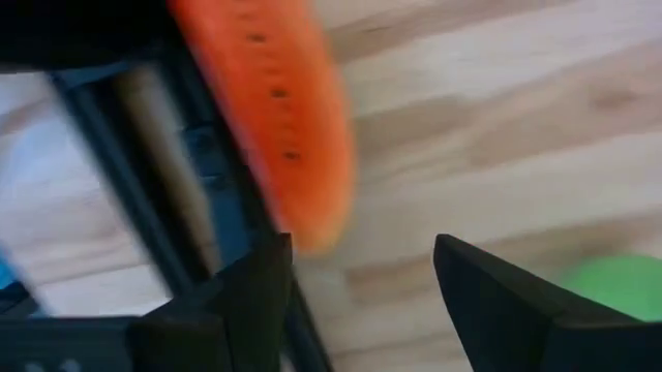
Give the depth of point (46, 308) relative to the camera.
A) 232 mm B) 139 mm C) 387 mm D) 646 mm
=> A)
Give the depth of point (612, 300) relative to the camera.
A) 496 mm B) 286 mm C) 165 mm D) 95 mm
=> C)
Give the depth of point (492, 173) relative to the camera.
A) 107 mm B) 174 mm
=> B)
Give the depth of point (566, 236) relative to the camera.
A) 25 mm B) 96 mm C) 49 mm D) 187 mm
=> D)
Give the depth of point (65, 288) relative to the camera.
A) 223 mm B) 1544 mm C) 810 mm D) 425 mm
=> A)
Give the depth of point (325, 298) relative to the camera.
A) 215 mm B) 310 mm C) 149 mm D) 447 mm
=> A)
